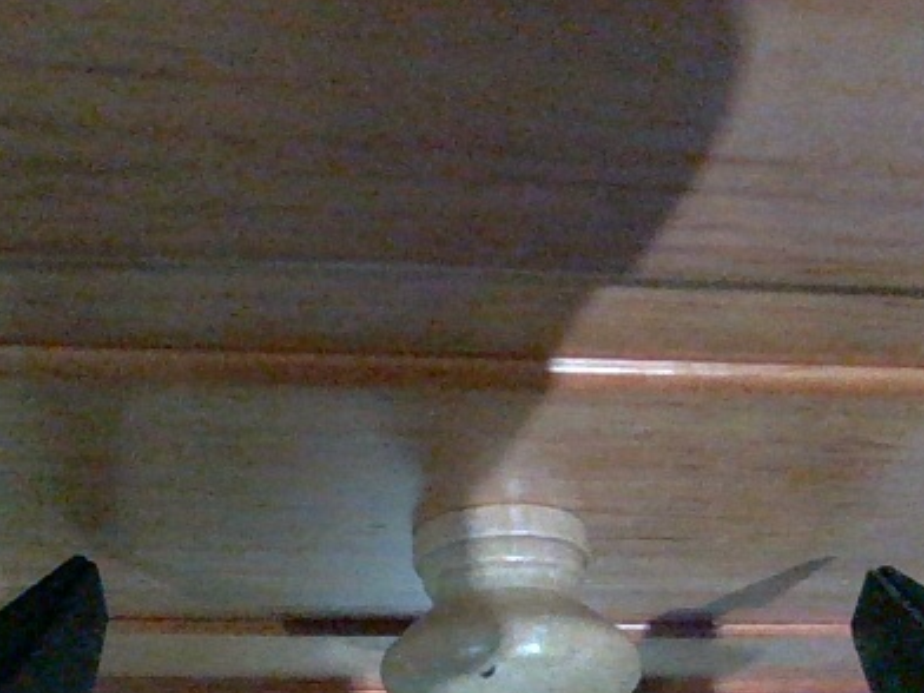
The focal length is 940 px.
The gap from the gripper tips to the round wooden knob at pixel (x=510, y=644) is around 0.8 inches.
